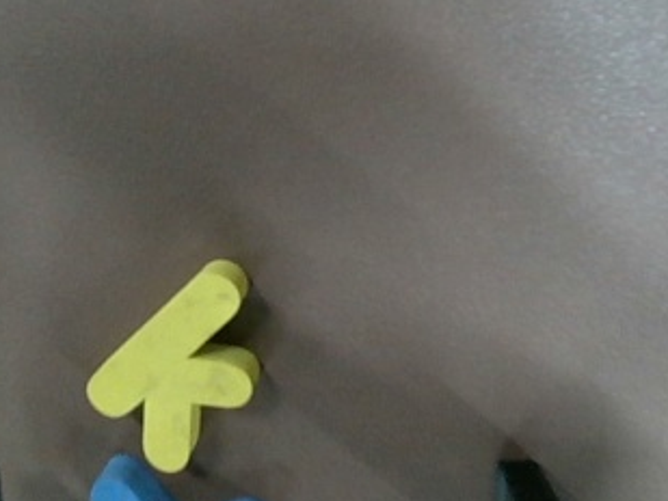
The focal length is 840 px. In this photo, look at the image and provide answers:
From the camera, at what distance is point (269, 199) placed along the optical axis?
5.41 inches

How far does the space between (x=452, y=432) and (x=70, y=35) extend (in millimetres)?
92

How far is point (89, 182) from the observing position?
0.14 meters

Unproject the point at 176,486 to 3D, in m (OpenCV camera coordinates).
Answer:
(-0.028, 0.042, 0.153)

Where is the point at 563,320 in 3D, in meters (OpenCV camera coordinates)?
(0.037, 0.011, 0.139)

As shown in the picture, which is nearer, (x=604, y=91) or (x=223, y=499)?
(x=604, y=91)

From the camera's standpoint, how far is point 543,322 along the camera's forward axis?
0.457ft

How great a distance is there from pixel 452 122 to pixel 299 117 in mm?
24

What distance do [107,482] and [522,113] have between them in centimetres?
9.3

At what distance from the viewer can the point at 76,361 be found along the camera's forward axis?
0.15m

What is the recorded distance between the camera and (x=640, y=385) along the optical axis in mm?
141

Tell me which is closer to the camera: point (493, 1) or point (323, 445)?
point (493, 1)

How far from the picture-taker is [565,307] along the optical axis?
0.454 feet

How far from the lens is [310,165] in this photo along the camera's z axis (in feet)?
0.44

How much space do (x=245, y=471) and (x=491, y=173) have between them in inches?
2.67

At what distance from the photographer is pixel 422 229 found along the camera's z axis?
137 mm

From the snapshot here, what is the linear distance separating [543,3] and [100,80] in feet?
0.23

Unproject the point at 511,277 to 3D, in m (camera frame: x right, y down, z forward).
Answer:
(0.029, 0.004, 0.138)

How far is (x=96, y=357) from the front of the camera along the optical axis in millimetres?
148

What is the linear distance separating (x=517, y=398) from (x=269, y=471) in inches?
1.77
